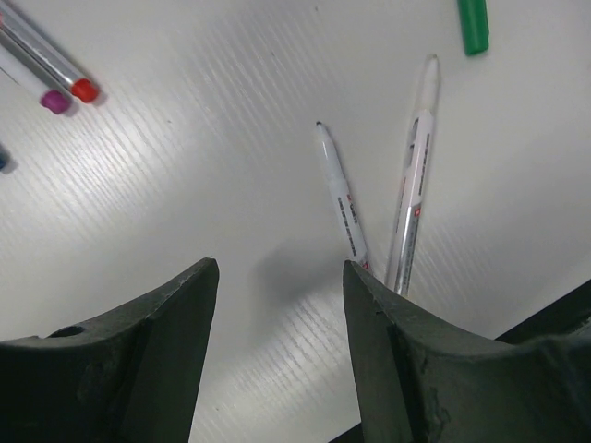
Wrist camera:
For the purple cap at pixel (54,101) to get to the white pen at pixel (423,119), it must be dragged across the image to the right.
Horizontal move in the image needed to bring the purple cap at pixel (54,101) to the green cap at pixel (478,32): right.
Toward the green cap at pixel (478,32), the purple cap at pixel (54,101) must move in the image in this vertical direction: up.
Vertical direction in the photo, the white pen at pixel (423,119) to the green cap at pixel (478,32): up.
